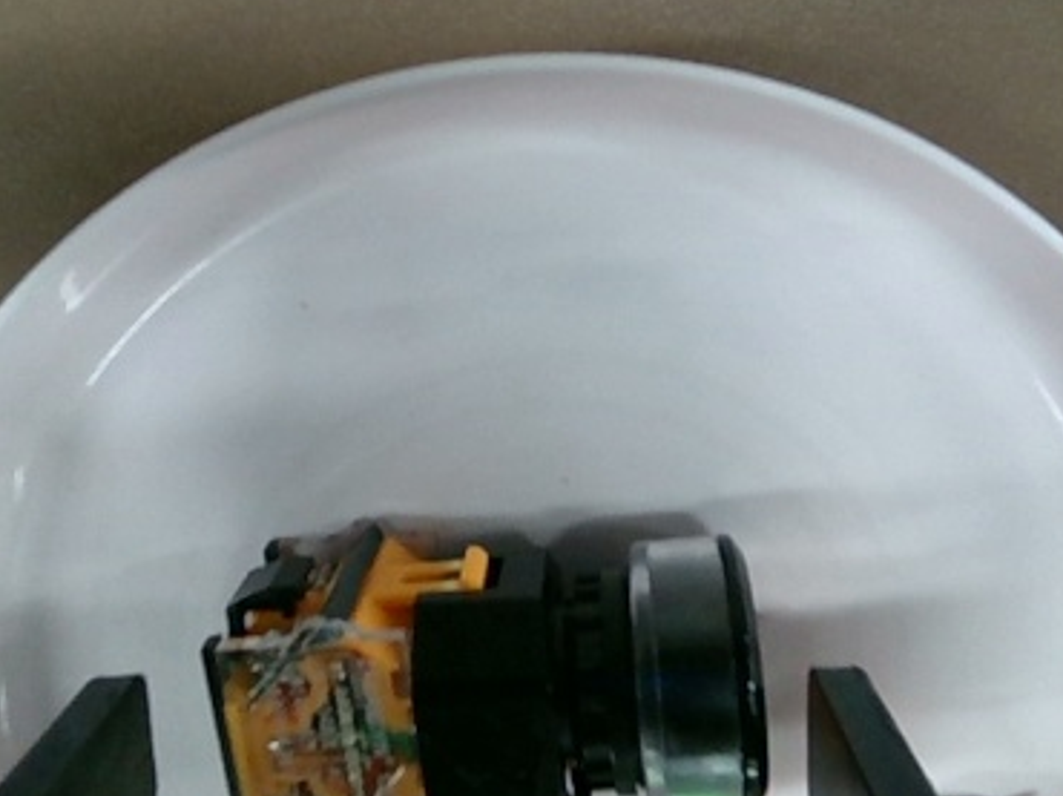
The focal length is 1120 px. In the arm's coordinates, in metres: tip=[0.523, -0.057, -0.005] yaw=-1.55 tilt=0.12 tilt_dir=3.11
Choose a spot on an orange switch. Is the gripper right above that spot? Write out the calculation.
Orange switch: at (446, 699)
Where the gripper would land: (478, 690)
Offset right in the picture: about -0.002 m
Offset up in the picture: about 0.016 m
Picture right, in the arm's axes = (cos(yaw), sin(yaw)) = (cos(-1.55), sin(-1.55)) = (0.021, -1.000)
Picture up, in the arm's axes = (-sin(yaw), cos(yaw)) = (1.000, 0.021)
Move = offset right * picture right + offset up * picture up = -0.002 * (0.021, -1.000) + 0.016 * (1.000, 0.021) = (0.016, 0.002) m
Target = tip + move = (0.523, -0.057) + (0.016, 0.002) = (0.539, -0.055) m
Distance to move = sqrt(0.016^2 + 0.002^2) = 0.016 m
Lined up (within 0.02 m)? 0.016 < 0.02, so yes
